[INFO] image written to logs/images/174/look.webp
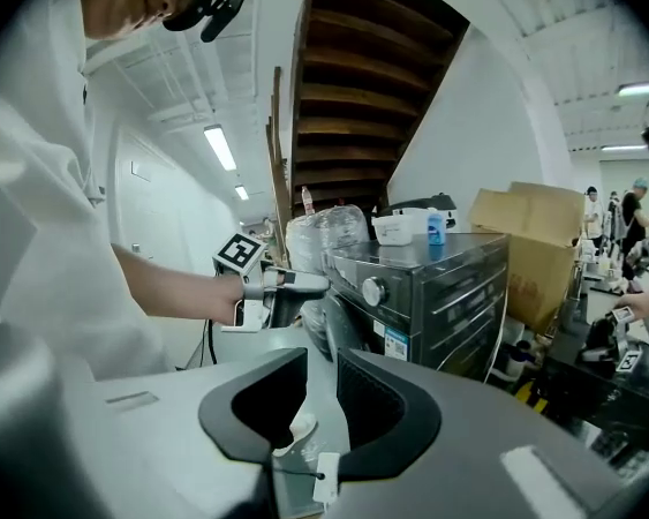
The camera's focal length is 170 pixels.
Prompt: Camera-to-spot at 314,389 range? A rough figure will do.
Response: About 1.0 m.

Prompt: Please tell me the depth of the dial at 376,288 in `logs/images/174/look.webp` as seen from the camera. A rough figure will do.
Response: About 0.4 m.

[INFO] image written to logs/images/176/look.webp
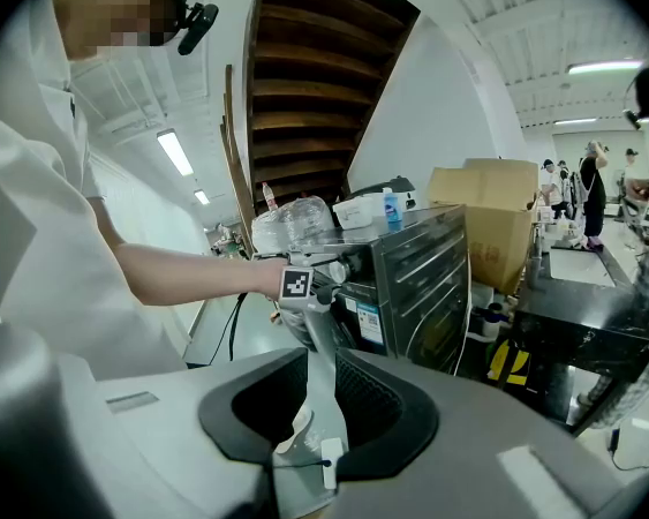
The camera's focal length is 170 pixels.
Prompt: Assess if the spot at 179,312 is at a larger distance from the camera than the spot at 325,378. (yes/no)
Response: Yes.

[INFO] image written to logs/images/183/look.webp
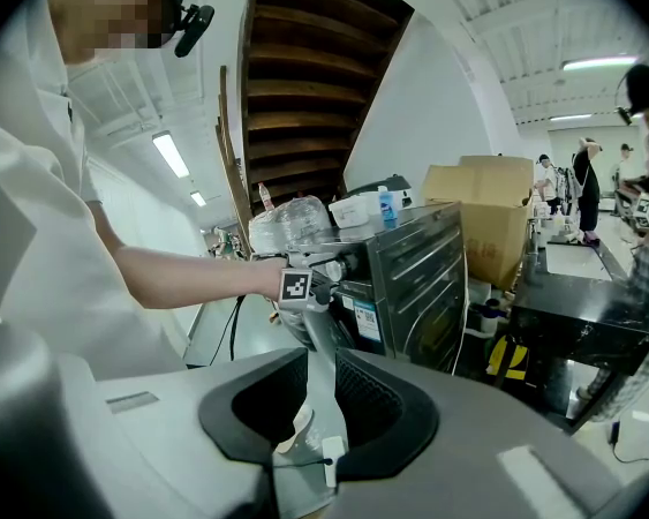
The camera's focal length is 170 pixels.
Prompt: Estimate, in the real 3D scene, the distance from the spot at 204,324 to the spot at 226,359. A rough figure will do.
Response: About 1.2 m.

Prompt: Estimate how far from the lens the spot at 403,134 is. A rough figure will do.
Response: About 1.4 m.

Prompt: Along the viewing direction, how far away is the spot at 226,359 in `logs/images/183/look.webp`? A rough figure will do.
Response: About 1.4 m.

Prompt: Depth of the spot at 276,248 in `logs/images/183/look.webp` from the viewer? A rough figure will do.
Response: About 1.2 m.

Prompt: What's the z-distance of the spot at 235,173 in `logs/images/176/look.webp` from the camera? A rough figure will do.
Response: About 1.7 m.

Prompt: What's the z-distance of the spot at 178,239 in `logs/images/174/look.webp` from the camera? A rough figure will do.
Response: About 1.6 m.

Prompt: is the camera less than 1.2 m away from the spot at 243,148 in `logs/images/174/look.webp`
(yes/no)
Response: No.

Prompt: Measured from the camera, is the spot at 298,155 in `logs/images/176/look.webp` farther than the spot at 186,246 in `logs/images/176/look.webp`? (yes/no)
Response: No.

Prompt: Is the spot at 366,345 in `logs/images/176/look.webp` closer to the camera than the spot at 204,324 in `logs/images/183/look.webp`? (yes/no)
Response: Yes.

